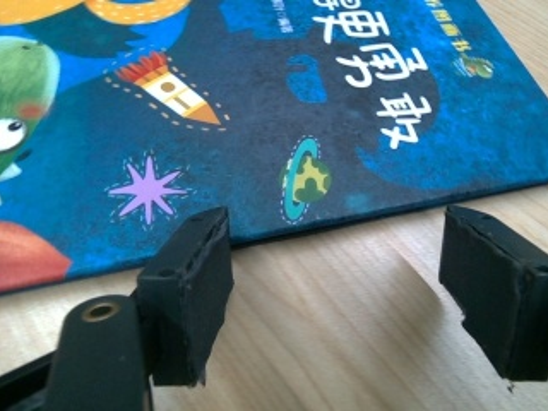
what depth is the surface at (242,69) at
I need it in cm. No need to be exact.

Roughly 13 centimeters.

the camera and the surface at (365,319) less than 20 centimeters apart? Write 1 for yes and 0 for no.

1

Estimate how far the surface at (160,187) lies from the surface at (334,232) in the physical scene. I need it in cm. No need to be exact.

Somewhere around 5 centimeters.

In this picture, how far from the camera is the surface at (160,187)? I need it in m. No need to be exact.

Estimated at 0.10 meters.

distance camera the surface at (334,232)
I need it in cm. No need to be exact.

Around 11 centimeters.

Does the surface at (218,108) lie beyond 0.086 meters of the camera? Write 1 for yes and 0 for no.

1

